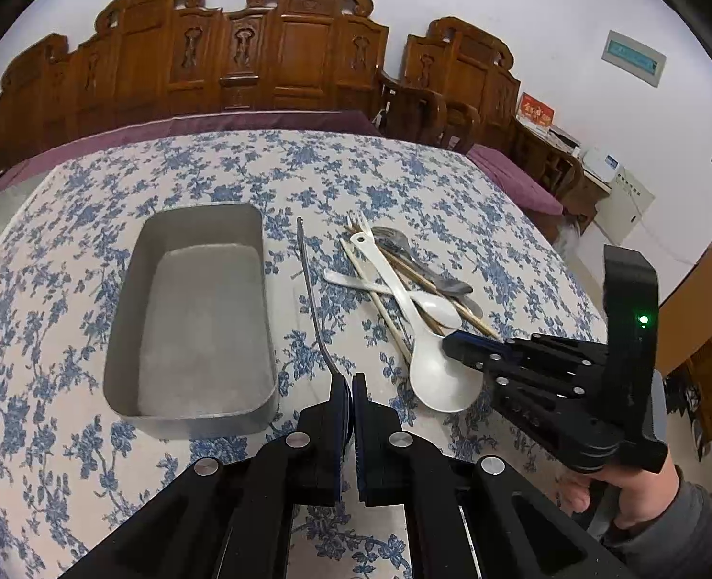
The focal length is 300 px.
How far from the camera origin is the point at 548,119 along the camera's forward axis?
4.206 feet

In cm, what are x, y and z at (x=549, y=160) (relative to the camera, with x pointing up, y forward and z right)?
(64.5, 111.2, 94.4)

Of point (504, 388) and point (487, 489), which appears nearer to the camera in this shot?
point (487, 489)

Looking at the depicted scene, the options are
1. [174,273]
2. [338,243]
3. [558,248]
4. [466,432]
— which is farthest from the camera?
[558,248]

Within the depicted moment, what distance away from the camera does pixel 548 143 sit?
3.598 feet

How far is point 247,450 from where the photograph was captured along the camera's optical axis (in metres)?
0.18

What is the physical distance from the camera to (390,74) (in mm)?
1111

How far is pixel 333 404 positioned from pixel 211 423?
104mm

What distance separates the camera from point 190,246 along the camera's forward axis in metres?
0.29

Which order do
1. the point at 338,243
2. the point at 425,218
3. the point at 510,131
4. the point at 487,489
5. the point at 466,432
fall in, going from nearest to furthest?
the point at 487,489 < the point at 466,432 < the point at 338,243 < the point at 425,218 < the point at 510,131

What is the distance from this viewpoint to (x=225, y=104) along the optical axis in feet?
3.07

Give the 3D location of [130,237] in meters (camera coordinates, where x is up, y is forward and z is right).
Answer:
(0.069, 0.280, -0.275)

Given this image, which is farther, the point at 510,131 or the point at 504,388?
the point at 510,131

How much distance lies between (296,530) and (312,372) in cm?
12.7

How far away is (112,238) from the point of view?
273 millimetres

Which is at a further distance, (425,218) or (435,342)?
(425,218)

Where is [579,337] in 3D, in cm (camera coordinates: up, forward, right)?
(-6.6, 34.3, 33.6)

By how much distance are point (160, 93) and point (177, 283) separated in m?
1.15

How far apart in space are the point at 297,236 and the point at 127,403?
0.827ft

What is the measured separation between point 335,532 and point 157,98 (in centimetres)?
140.5

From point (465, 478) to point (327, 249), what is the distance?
291mm

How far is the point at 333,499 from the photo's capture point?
6.2cm

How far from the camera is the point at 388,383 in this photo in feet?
0.79
